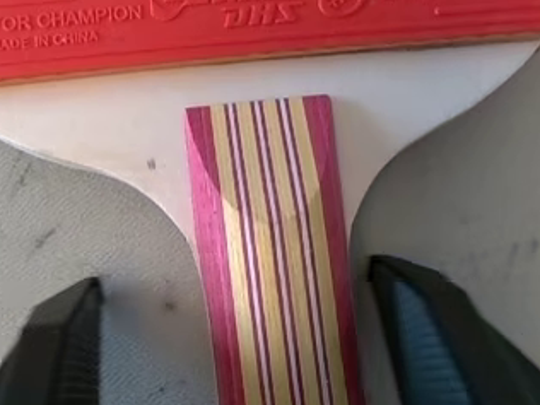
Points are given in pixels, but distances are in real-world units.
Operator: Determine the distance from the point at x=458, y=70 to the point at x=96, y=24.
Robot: The distance from the point at x=458, y=70 to the point at x=96, y=24 is 67 millimetres.
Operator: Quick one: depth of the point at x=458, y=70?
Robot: The depth of the point at x=458, y=70 is 128 millimetres.
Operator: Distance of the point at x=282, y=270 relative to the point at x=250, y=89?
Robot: Between the point at x=250, y=89 and the point at x=282, y=270, the distance is 34 millimetres.
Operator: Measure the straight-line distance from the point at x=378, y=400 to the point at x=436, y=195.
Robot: Measured point to point, the point at x=378, y=400 and the point at x=436, y=195 are 45 millimetres apart.
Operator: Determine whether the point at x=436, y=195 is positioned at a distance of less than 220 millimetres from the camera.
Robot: yes
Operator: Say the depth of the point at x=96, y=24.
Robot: The point at x=96, y=24 sits 122 millimetres from the camera.
